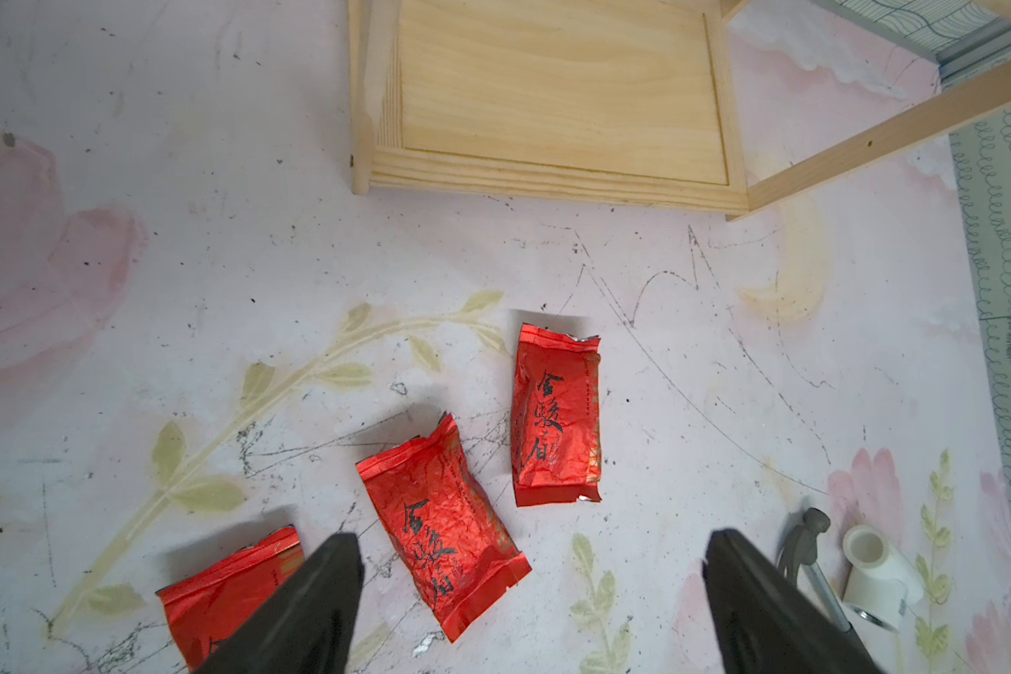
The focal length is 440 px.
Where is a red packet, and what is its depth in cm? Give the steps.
Location: (465, 561)
Edge pixels: (403, 444), (488, 607)
Size in the image = sqrt((488 - 403)^2 + (607 - 444)^2) = 184 px
True size ≈ 9.4 cm
Distance from the camera = focal length * true size / size in the image = 440 * 9.4 / 184 = 22.5 cm
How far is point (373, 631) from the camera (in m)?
0.232
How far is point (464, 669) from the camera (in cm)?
24.7
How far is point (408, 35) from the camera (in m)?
0.264
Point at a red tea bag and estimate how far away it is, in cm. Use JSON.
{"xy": [211, 602], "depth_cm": 19.7}
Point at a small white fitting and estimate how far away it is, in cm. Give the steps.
Location: (885, 583)
Edge pixels: (850, 605), (898, 551)
Size in the image = sqrt((898 - 850)^2 + (605 - 551)^2) = 72 px
True size ≈ 5.6 cm
Distance from the camera = focal length * true size / size in the image = 440 * 5.6 / 72 = 34.2 cm
